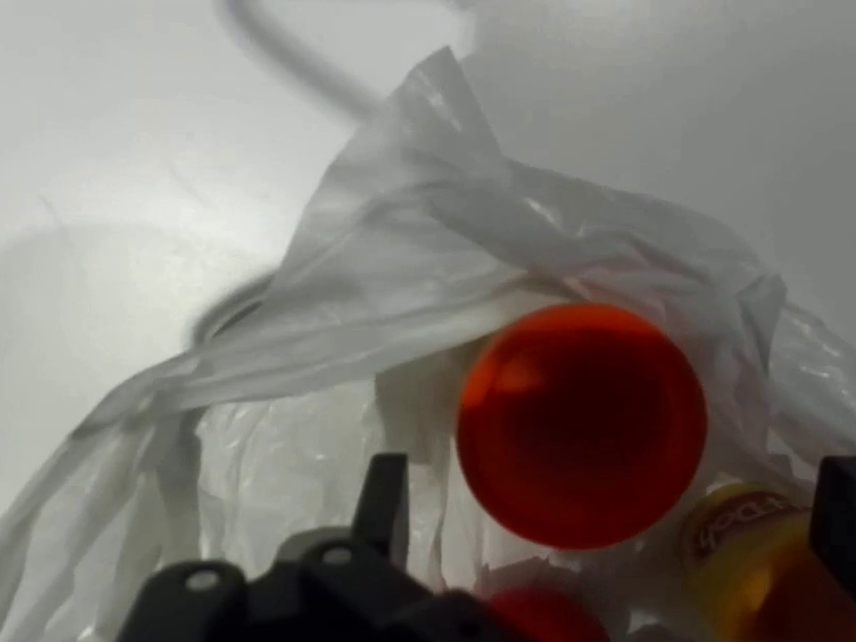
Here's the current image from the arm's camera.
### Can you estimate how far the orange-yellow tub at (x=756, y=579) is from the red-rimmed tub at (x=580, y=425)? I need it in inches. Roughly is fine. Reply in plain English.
Straight-line distance, the red-rimmed tub at (x=580, y=425) to the orange-yellow tub at (x=756, y=579): 2 inches.

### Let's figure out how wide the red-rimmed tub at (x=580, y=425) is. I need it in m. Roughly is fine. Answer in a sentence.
Edge to edge, the red-rimmed tub at (x=580, y=425) spans 0.05 metres.

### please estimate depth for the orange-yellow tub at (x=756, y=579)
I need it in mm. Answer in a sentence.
The orange-yellow tub at (x=756, y=579) sits 174 millimetres from the camera.

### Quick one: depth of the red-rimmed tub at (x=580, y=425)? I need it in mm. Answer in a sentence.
Measured from the camera, the red-rimmed tub at (x=580, y=425) is 159 millimetres away.

